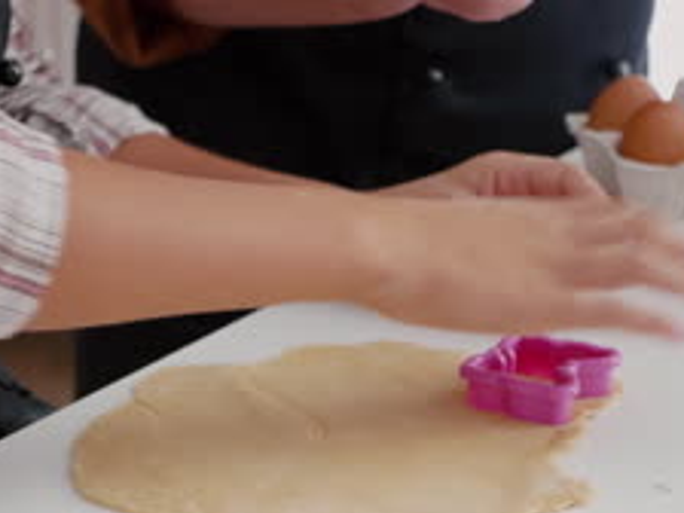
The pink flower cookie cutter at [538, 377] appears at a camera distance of 1.60 m.
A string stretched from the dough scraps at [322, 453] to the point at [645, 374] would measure 0.22 m.
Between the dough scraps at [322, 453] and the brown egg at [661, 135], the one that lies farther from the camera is the brown egg.
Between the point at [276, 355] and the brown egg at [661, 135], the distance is 0.38 m.
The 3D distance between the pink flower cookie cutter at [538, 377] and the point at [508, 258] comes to 0.16 m.
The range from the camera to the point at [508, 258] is 1.46 m.
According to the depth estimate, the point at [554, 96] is 2.24 m from the camera.
